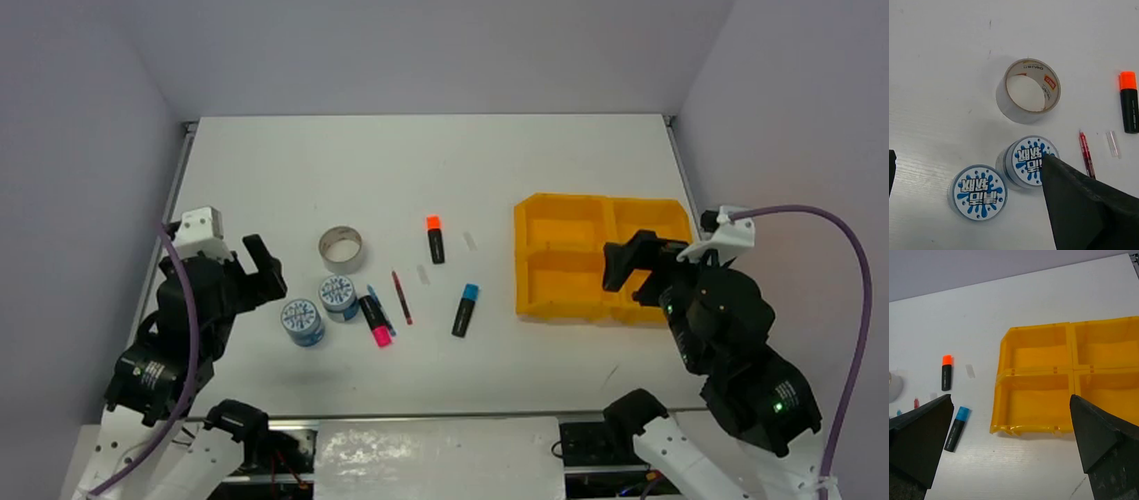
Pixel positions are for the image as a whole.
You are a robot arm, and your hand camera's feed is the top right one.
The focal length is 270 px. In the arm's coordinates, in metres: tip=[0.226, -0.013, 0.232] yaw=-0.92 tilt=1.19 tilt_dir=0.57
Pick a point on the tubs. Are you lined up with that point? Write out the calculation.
Tubs: at (979, 194)
Spot straight below the gripper: (941, 189)
Error right in the image ≈ 0.038 m
Error up in the image ≈ -0.010 m
Image right, in the arm's axes = (cos(yaw), sin(yaw)) = (cos(-0.92), sin(-0.92)) = (0.606, -0.796)
Image up, in the arm's axes = (-sin(yaw), cos(yaw)) = (0.796, 0.606)
Move = error right × image right + error up × image up = 0.038 × (0.606, -0.796) + (-0.010) × (0.796, 0.606) = (0.015, -0.036) m
Target = tip + move = (0.226, -0.013) + (0.015, -0.036) = (0.241, -0.049) m
Distance to move = √(0.015² + (-0.036)²) = 0.039 m
Lined up (within 0.02 m)? 0.039 ≥ 0.02, so no
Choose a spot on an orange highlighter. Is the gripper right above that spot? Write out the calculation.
Orange highlighter: at (1128, 102)
Spot straight below the gripper: (941, 189)
Error right in the image ≈ 0.294 m
Error up in the image ≈ 0.143 m
Image right, in the arm's axes = (cos(yaw), sin(yaw)) = (cos(-0.92), sin(-0.92)) = (0.606, -0.796)
Image up, in the arm's axes = (-sin(yaw), cos(yaw)) = (0.796, 0.606)
Move = error right × image right + error up × image up = 0.294 × (0.606, -0.796) + 0.143 × (0.796, 0.606) = (0.292, -0.147) m
Target = tip + move = (0.226, -0.013) + (0.292, -0.147) = (0.518, -0.160) m
Distance to move = √(0.292² + (-0.147)²) = 0.327 m
Lined up (within 0.02 m)? 0.327 ≥ 0.02, so no
